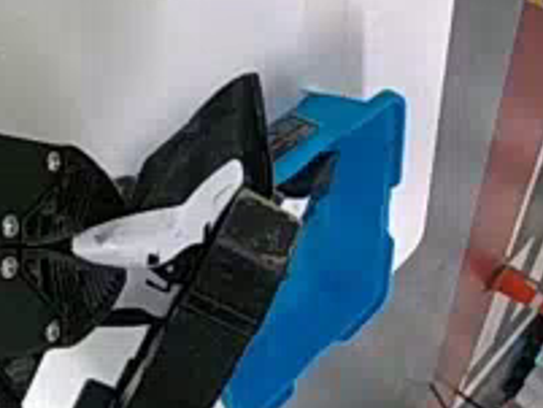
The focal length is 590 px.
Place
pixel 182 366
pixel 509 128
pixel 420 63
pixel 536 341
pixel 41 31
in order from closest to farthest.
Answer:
pixel 182 366, pixel 41 31, pixel 420 63, pixel 509 128, pixel 536 341

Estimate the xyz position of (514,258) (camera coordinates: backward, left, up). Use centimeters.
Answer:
(-492.8, -211.5, -47.0)

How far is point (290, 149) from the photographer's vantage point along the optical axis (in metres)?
0.431

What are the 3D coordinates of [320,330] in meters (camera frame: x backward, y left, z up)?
(-0.636, -0.054, -0.141)

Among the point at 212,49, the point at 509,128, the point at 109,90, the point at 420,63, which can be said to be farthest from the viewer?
the point at 509,128

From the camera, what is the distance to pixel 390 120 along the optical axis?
1.575 feet

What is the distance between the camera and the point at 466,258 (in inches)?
153.89

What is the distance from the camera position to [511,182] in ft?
12.335

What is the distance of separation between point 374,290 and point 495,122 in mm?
2691

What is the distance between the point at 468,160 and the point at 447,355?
2.465m

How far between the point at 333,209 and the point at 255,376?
0.625ft

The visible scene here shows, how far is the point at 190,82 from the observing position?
16.09 inches

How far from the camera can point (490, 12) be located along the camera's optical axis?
2.402 metres

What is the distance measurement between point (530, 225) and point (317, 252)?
4.572 metres

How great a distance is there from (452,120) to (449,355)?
297.4cm

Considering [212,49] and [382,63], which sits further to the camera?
[382,63]

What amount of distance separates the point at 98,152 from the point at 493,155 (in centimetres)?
321.9

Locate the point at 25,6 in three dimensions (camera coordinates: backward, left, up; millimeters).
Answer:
(-308, 123, 98)

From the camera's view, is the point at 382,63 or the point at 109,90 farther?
the point at 382,63

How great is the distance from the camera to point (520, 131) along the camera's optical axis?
3.376m

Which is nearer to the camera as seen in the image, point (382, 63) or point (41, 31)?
point (41, 31)

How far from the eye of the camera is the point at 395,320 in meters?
3.511

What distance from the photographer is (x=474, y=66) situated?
2.568 metres
